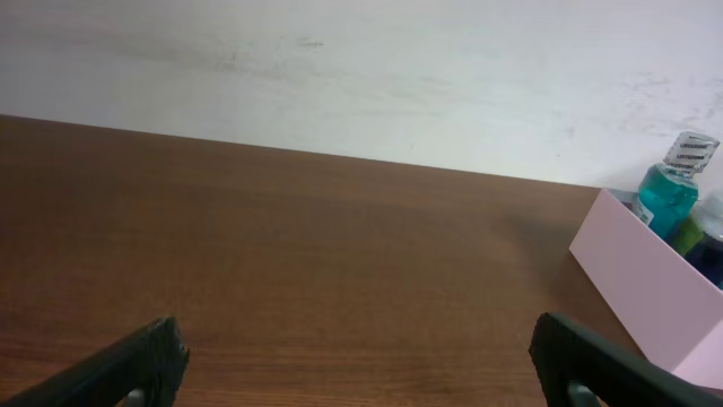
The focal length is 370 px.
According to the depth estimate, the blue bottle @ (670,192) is 36.6 centimetres from the camera.
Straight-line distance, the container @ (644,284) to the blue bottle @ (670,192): 9.8 centimetres.
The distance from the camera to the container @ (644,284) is 35.0 centimetres.
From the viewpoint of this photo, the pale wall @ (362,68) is 55.9 centimetres away.
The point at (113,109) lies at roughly 57.3 centimetres from the camera.
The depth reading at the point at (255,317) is 30.3 centimetres.
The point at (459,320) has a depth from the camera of 33.3 centimetres.
